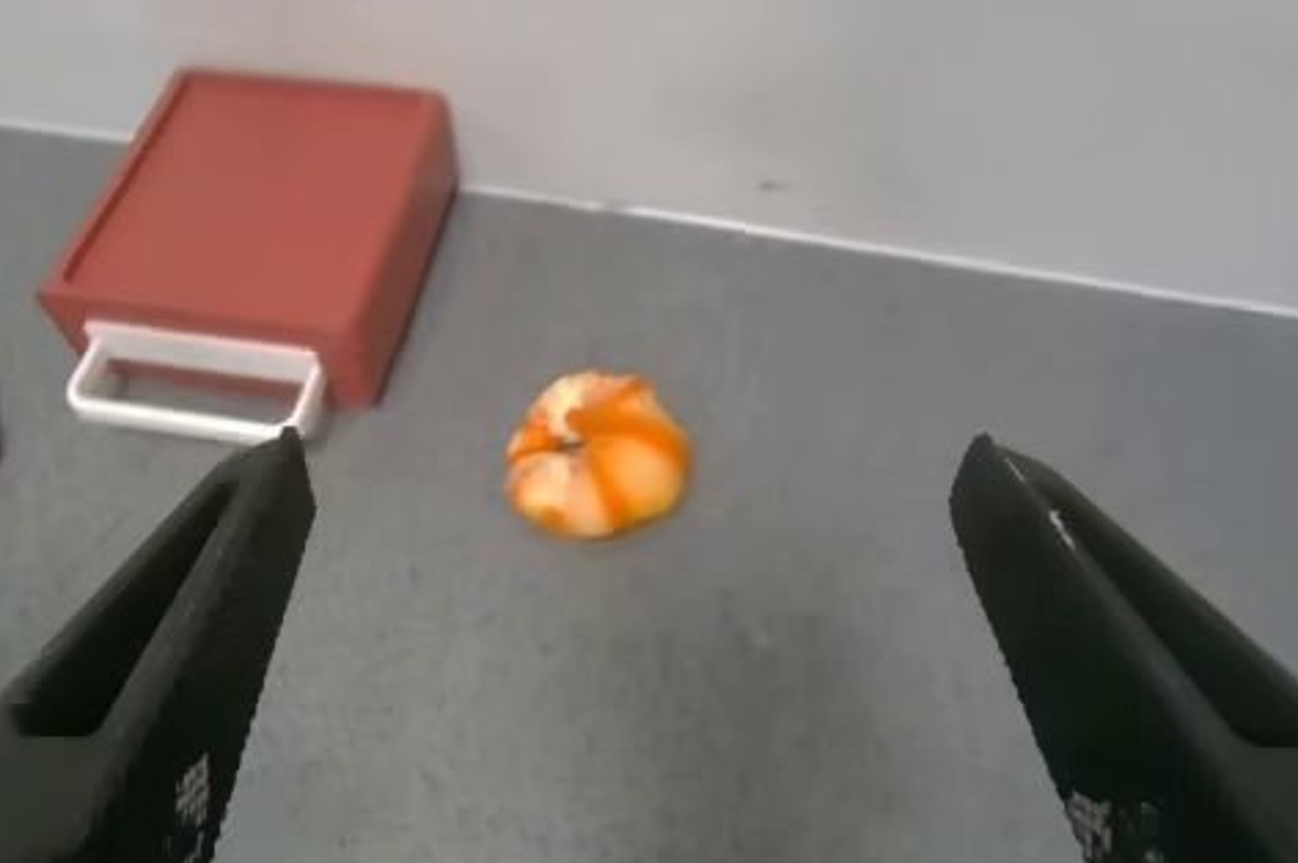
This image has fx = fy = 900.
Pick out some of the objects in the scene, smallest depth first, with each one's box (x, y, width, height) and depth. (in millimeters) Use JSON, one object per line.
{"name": "orange object", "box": [506, 371, 184, 168], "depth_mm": 493}
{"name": "orange object", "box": [38, 69, 418, 335], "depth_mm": 553}

